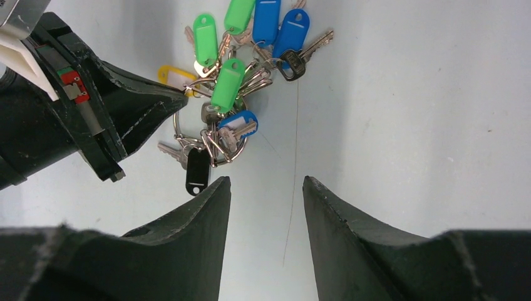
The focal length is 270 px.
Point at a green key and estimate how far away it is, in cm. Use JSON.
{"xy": [233, 68], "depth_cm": 23.1}
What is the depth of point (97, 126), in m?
0.169
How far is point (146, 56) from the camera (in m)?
0.277
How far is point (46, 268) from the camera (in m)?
0.032
